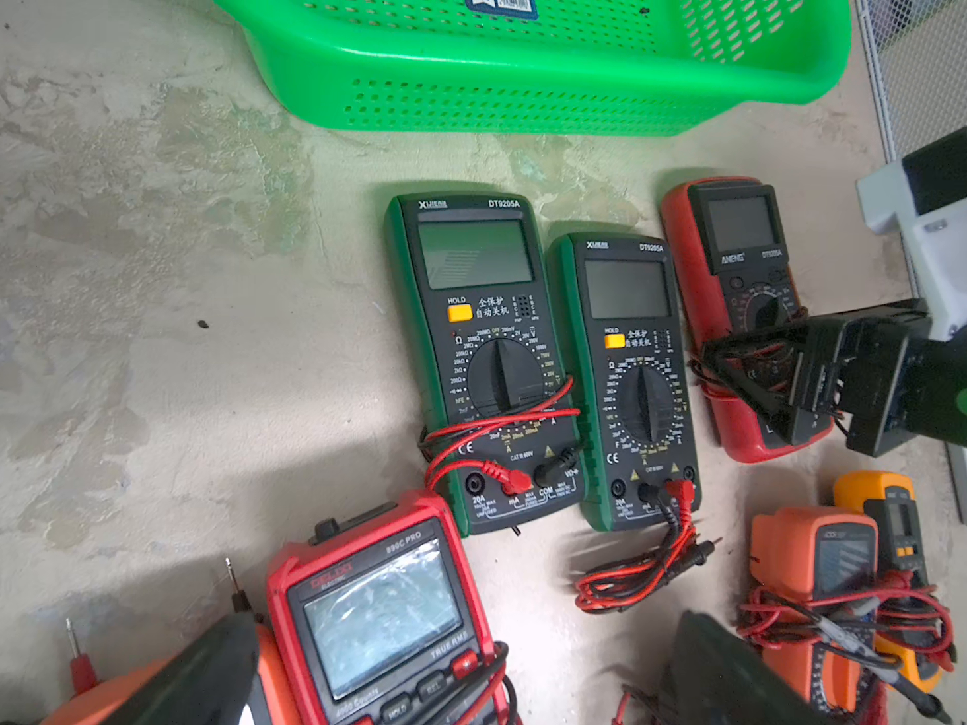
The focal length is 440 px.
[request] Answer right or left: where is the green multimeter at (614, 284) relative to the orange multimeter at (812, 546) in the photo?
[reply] left
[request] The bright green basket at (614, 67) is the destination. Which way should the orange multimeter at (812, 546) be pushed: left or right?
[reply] left
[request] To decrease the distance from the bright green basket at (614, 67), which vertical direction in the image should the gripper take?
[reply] up
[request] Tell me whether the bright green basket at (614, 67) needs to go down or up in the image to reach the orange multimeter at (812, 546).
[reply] down
